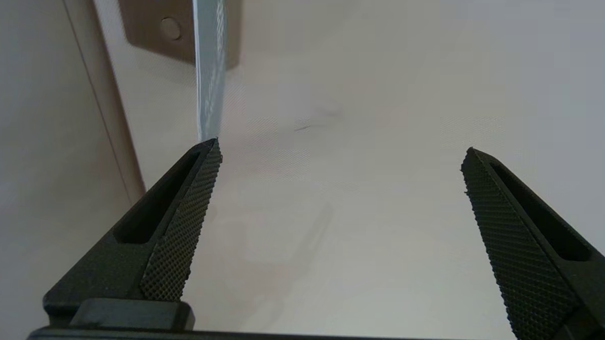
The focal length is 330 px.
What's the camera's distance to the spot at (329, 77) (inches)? Close to 7.7in.
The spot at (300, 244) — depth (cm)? Looks like 33.3cm.
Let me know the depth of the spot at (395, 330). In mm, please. Depth: 393mm.
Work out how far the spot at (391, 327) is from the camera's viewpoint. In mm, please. The spot at (391, 327) sits about 391mm away.
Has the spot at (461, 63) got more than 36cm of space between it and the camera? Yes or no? no
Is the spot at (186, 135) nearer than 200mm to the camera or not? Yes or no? no
